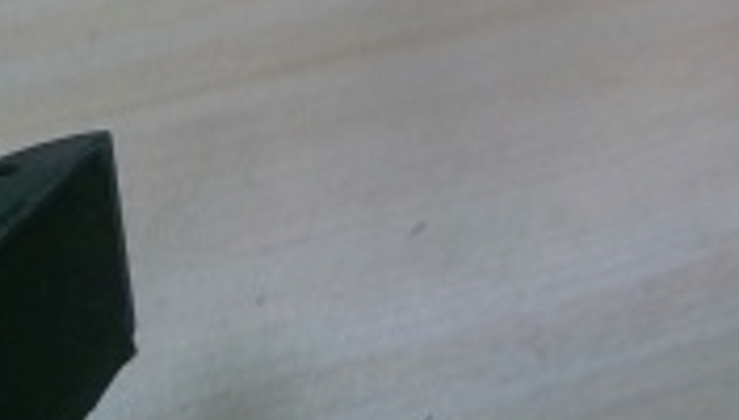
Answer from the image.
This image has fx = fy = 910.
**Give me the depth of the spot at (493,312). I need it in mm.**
roughly 126 millimetres

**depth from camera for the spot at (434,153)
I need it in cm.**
roughly 13.6 centimetres

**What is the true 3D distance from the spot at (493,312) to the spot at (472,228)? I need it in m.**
roughly 0.013 metres

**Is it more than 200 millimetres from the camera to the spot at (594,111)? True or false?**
false

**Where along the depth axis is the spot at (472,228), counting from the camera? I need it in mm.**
roughly 131 millimetres

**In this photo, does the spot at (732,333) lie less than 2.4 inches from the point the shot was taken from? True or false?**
false

